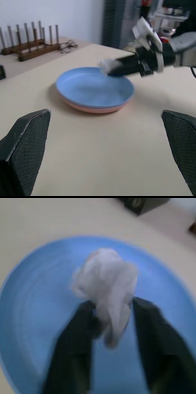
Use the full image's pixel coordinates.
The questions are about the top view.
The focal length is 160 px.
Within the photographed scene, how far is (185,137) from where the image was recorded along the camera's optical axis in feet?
0.258

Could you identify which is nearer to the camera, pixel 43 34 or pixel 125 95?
pixel 125 95

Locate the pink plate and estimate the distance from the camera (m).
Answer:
(97,110), 0.340 m

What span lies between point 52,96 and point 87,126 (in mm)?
134

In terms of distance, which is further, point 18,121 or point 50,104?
point 50,104

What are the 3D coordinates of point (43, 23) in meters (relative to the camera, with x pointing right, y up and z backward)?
(-0.255, 0.347, -0.740)

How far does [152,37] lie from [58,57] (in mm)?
400

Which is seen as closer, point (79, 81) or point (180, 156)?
point (180, 156)

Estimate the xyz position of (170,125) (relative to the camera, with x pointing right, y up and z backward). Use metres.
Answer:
(0.042, -0.016, -0.094)

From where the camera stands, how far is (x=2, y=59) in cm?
57.3

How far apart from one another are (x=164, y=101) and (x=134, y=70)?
0.131 metres

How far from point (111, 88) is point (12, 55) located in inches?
16.85

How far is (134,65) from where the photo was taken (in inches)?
13.86

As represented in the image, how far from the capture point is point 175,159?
8.8 cm

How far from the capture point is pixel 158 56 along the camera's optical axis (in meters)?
0.331

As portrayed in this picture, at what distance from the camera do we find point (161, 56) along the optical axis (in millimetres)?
331

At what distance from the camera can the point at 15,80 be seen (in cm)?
44.8

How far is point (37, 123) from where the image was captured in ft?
0.262
